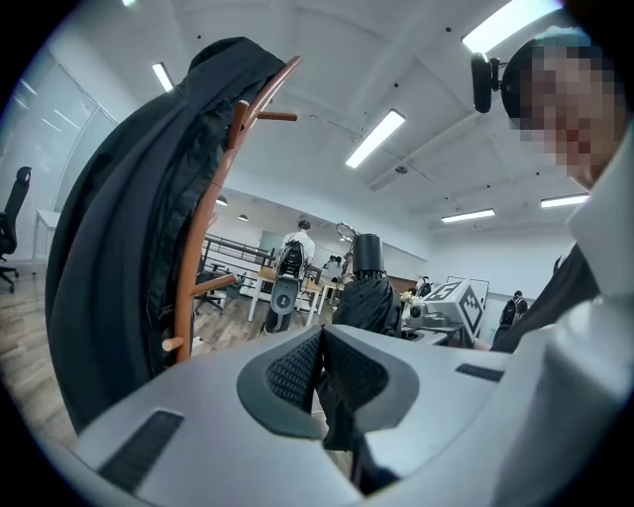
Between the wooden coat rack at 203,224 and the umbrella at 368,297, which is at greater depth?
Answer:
wooden coat rack
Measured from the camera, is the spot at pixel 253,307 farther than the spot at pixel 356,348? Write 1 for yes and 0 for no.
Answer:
1
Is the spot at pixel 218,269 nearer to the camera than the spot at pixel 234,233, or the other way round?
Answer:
spot at pixel 218,269
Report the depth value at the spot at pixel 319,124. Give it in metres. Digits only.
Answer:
2.19
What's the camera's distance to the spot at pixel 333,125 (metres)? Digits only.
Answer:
1.76
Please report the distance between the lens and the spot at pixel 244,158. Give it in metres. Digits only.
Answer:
2.85
